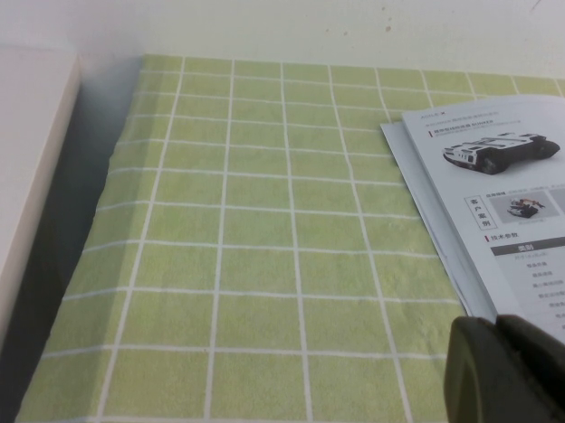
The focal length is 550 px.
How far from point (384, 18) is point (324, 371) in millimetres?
354

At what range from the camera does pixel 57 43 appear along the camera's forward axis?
0.528 metres

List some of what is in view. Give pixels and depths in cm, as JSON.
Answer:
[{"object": "white block", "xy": [27, 175], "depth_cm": 39.9}]

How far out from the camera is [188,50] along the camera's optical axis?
1.759ft

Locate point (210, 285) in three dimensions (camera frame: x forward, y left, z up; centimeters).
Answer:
(35.0, 4.6, -4.7)

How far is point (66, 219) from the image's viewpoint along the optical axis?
0.673 meters

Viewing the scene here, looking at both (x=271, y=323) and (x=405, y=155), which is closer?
(x=271, y=323)

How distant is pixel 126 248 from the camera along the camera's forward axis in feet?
1.184

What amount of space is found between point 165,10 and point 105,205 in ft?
0.713

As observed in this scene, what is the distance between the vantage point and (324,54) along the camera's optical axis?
0.545 meters

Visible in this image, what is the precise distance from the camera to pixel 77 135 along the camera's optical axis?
59.7cm

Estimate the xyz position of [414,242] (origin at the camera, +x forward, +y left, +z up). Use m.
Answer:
(0.397, -0.095, -0.023)

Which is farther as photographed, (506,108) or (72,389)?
(506,108)

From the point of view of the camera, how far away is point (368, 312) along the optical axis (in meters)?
0.348

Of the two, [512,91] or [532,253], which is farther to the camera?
[512,91]

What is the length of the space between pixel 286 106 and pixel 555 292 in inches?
10.54

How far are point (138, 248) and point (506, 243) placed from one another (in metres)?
0.251

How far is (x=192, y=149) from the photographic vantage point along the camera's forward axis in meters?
0.441
